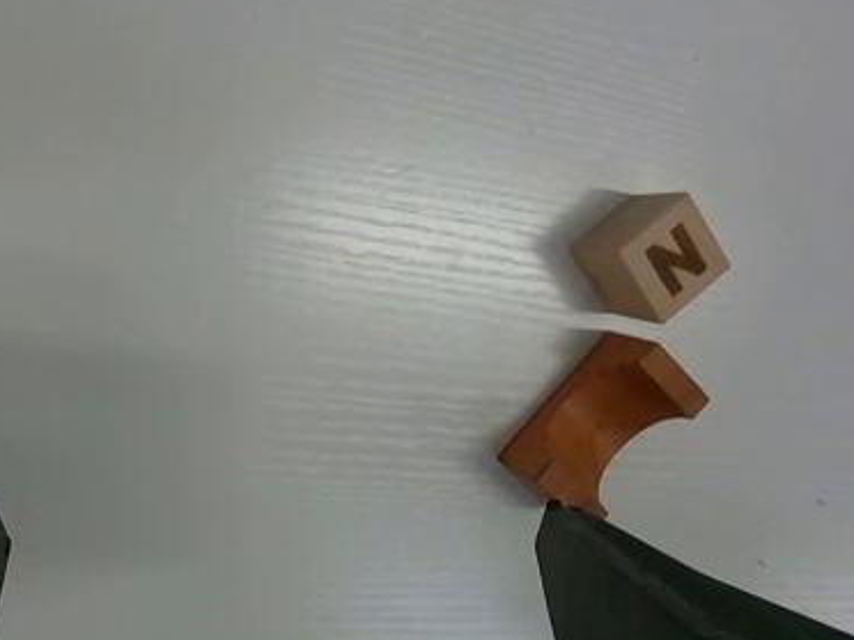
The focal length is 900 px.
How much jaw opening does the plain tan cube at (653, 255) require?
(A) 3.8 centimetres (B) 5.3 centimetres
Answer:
(A) 3.8 centimetres
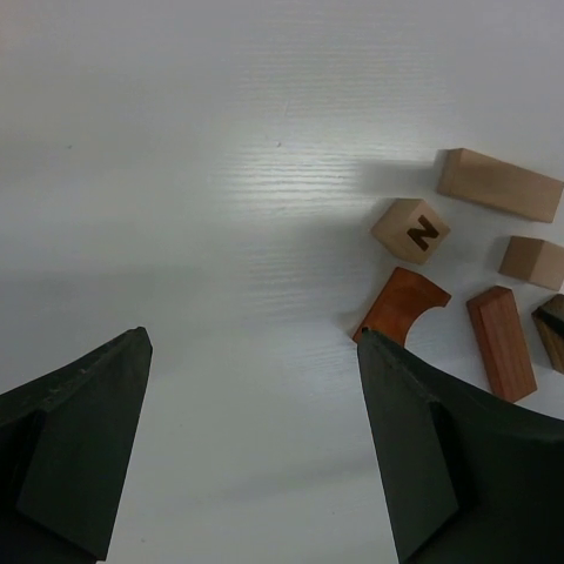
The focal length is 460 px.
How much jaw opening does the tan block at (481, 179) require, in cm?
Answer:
3.0 centimetres
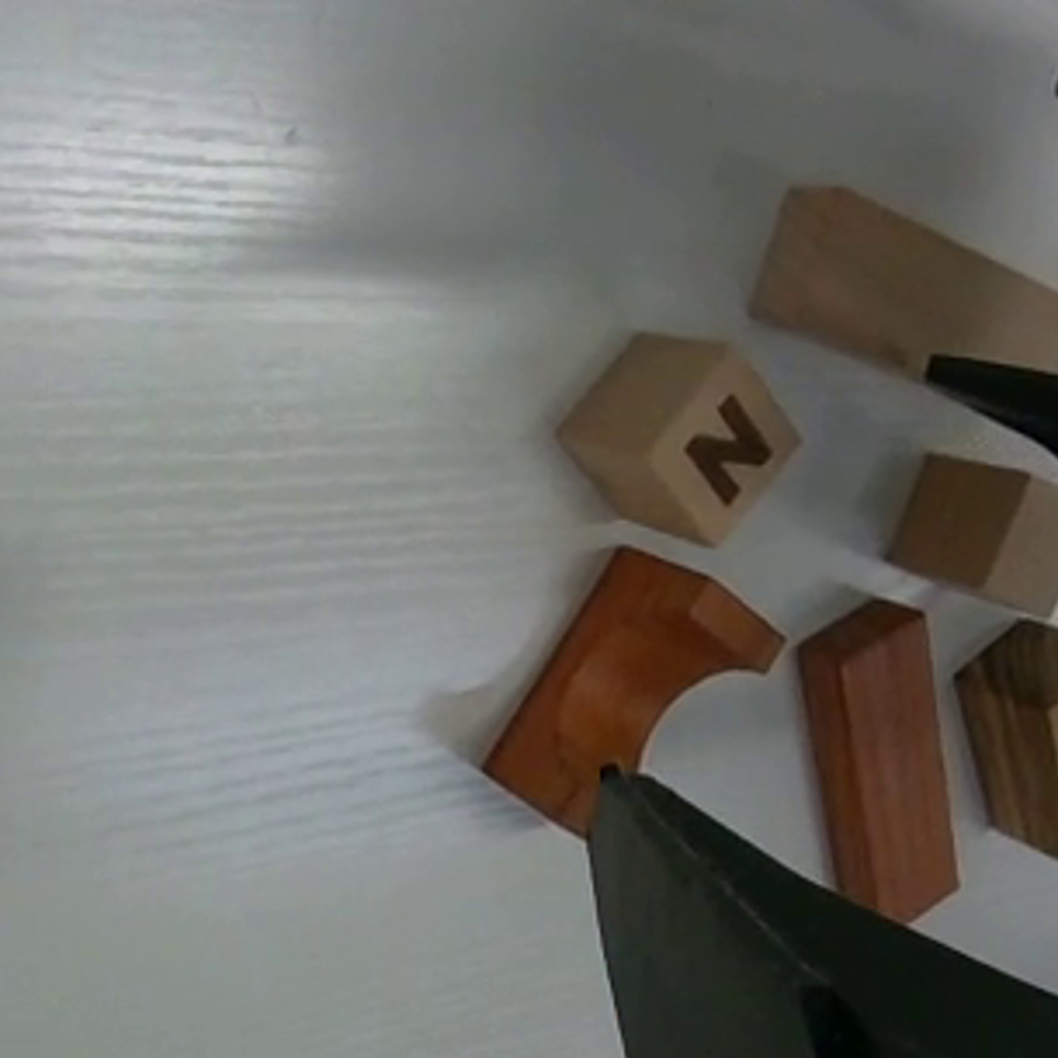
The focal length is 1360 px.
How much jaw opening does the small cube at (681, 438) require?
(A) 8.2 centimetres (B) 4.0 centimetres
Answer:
(B) 4.0 centimetres
